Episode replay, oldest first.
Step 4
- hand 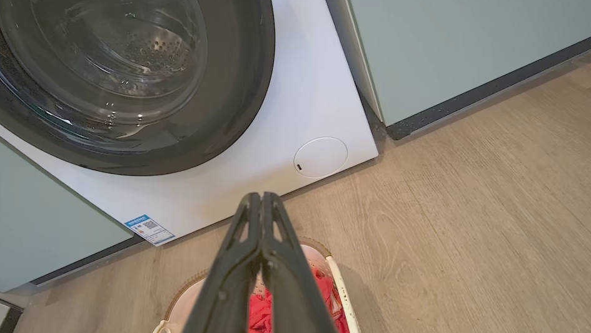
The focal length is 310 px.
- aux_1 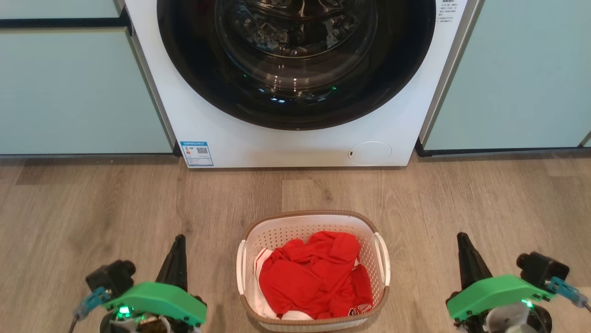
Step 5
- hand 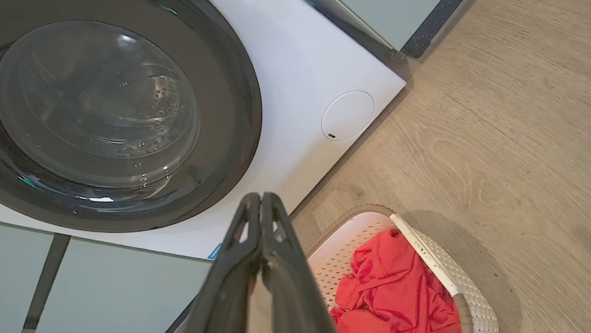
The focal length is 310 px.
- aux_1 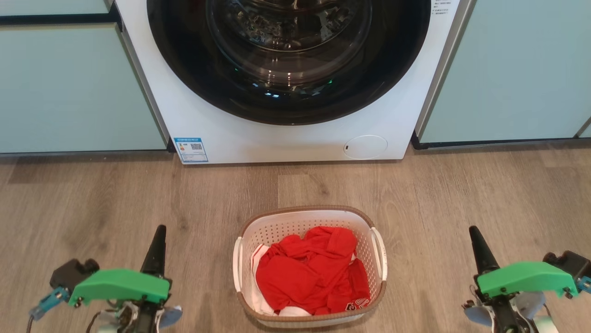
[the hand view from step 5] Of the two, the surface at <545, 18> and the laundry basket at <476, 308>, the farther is the surface at <545, 18>.
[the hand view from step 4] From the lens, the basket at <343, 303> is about 0.381 m away.
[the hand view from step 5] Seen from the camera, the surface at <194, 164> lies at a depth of 0.550 m.
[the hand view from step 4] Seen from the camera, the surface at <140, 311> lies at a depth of 0.694 m.
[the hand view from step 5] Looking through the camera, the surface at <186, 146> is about 0.540 m away.
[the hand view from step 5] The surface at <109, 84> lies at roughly 0.444 m from the camera.
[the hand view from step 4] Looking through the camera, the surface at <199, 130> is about 0.517 m away.
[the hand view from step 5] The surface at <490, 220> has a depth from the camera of 0.464 m.
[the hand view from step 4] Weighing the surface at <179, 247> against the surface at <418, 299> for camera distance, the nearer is the surface at <418, 299>.
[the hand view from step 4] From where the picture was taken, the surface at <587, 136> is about 0.557 m away.
